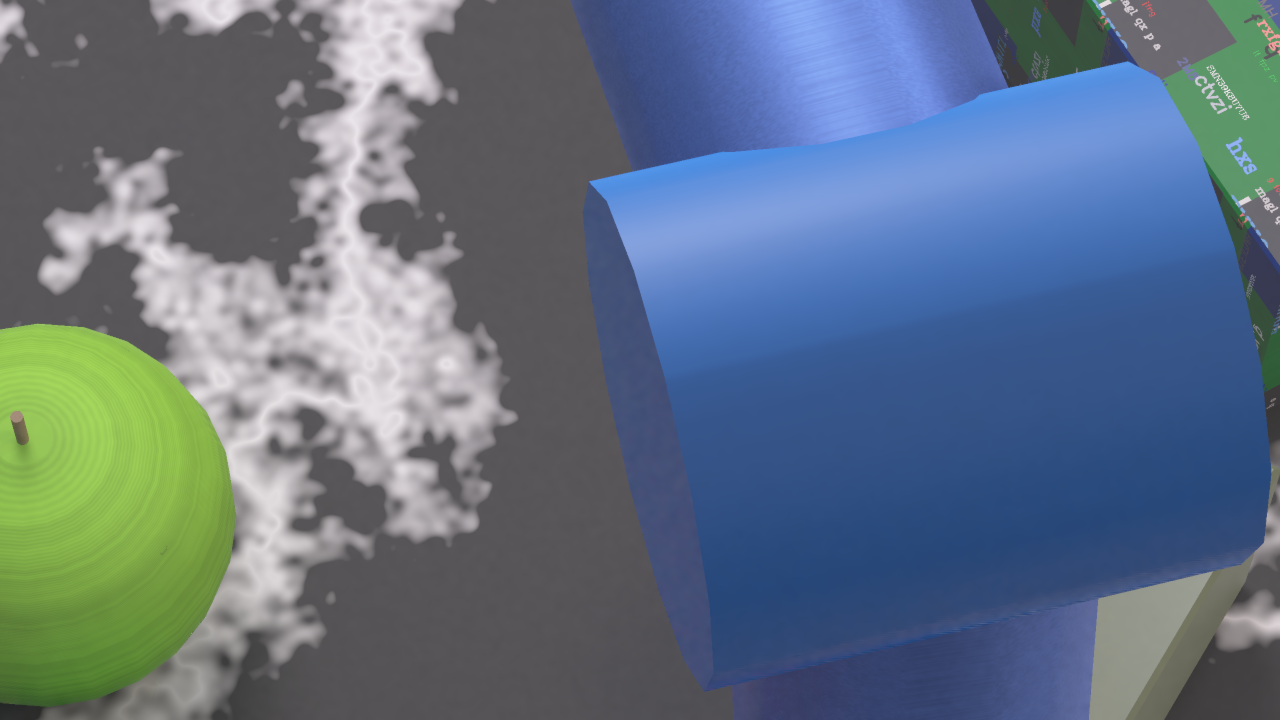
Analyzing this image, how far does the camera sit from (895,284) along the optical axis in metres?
0.481

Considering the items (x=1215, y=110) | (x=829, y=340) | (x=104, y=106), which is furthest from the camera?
(x=104, y=106)

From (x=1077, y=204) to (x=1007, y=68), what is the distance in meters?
0.502

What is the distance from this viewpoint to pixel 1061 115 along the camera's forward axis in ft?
1.626

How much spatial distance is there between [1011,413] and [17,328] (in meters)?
0.445

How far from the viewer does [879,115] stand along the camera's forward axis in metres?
0.501

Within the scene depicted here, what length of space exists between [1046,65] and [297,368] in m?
0.175

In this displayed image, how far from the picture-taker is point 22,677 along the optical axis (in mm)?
878

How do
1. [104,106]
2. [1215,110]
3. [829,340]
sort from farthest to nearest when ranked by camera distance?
[104,106] → [1215,110] → [829,340]

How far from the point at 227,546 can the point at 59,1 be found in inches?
6.39

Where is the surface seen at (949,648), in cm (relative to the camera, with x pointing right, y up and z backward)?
(3.6, -3.3, -51.4)

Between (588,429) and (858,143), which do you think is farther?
(588,429)

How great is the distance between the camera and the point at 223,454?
2.948 ft

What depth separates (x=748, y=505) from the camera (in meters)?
0.478

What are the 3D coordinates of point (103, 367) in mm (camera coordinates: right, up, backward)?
(-107, -1, -882)

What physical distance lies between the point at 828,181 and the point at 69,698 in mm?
431

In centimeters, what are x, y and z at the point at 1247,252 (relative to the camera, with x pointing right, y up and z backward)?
(12.4, 2.2, -90.3)

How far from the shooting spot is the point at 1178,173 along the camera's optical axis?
48.7cm

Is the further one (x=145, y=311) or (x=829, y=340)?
(x=145, y=311)

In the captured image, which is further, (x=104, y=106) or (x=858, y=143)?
(x=104, y=106)

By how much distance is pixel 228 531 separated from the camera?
894 millimetres

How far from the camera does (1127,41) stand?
36.05 inches

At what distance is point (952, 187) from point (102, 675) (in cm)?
42.8
